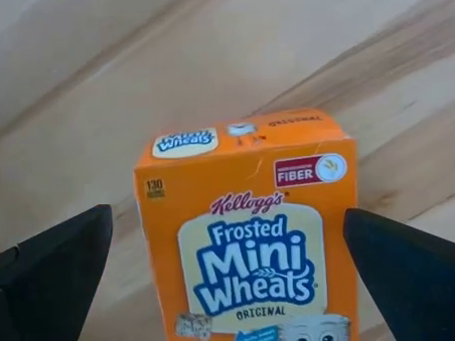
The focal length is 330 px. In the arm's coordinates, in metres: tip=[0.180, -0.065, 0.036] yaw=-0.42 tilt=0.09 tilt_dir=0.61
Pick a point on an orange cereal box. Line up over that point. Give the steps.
Orange cereal box: at (249, 233)
Where the gripper would land: (230, 219)
Error right in the image ~ 0.006 m
Error up in the image ~ -0.005 m
Image right, in the arm's axes = (cos(yaw), sin(yaw)) = (cos(-0.42), sin(-0.42)) = (0.913, -0.408)
Image up, in the arm's axes = (-sin(yaw), cos(yaw)) = (0.408, 0.913)
Move = error right * image right + error up * image up = 0.006 * (0.913, -0.408) + (-0.005) * (0.408, 0.913) = (0.003, -0.007) m
Goal = tip + move = (0.180, -0.065) + (0.003, -0.007) = (0.183, -0.072) m
Distance to move = sqrt(0.003**2 + (-0.007)**2) = 0.008 m
Lined up before the move (within 0.02 m)? 0.008 < 0.02, so yes
